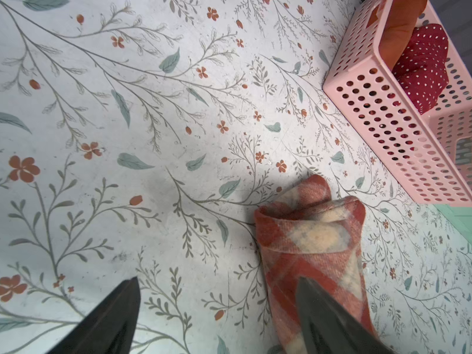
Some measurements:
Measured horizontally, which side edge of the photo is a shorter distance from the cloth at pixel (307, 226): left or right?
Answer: right
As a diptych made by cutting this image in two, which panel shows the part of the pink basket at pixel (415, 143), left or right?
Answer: right
